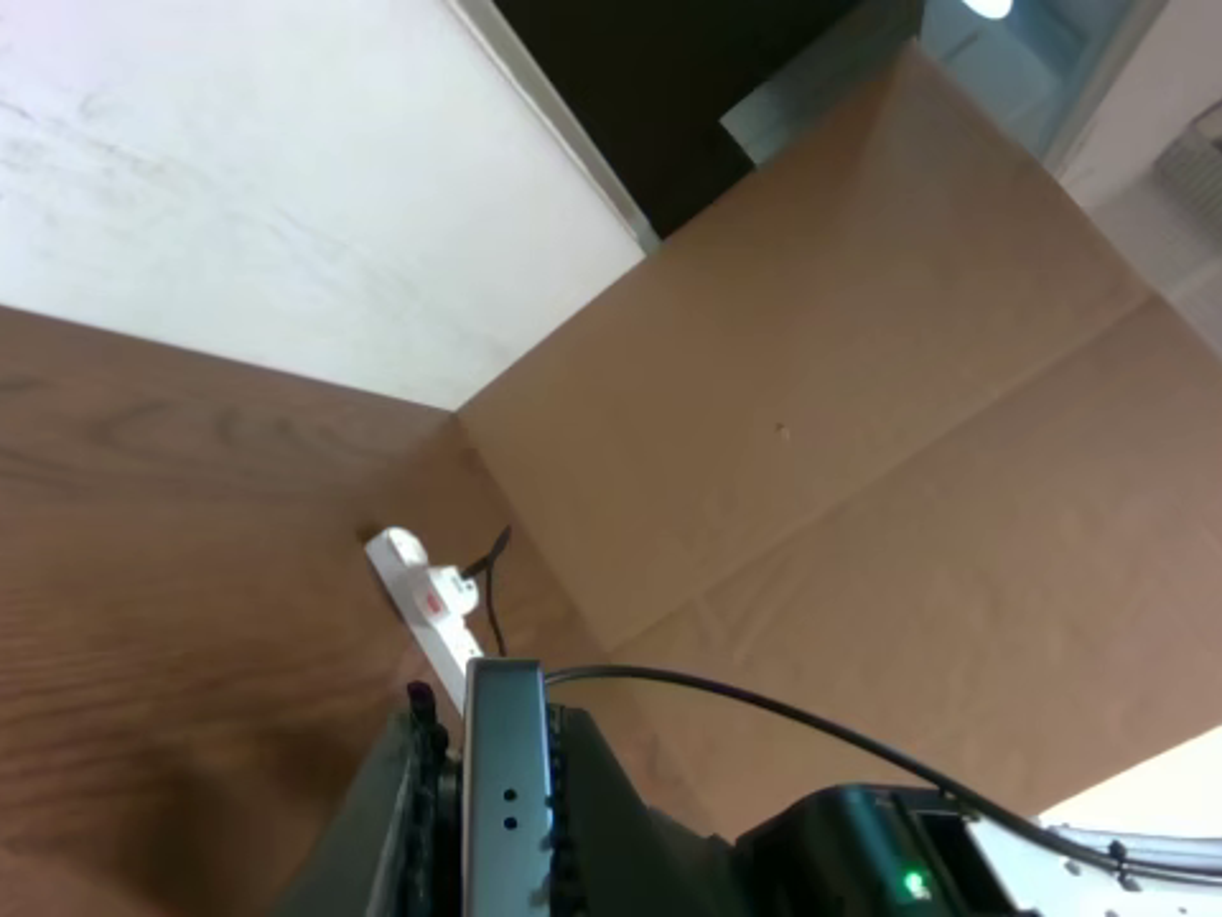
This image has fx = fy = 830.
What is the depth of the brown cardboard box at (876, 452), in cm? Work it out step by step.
Real size ≈ 78.0 cm
Endpoints: (694, 227), (1129, 765)
Size in pixels = sqrt((1129 - 694)^2 + (765 - 227)^2) = 692 px
Depth = focal length * real size / size in pixels = 830 * 78.0 / 692 = 93.6 cm
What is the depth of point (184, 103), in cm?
51.5
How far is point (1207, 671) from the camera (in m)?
0.84
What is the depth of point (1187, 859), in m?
0.33
